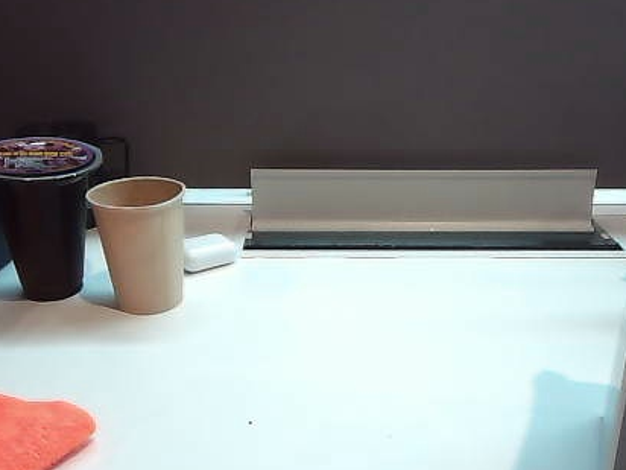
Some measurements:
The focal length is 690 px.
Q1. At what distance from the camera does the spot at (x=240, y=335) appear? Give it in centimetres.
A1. 52.3 cm

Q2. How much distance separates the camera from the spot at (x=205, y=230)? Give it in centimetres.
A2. 73.2 cm

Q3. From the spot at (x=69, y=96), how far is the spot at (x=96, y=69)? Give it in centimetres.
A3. 4.4 cm

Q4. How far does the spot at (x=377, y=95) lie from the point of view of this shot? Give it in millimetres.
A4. 749 mm

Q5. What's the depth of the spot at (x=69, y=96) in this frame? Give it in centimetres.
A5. 76.0 cm

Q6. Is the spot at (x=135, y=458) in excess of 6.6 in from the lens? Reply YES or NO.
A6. YES

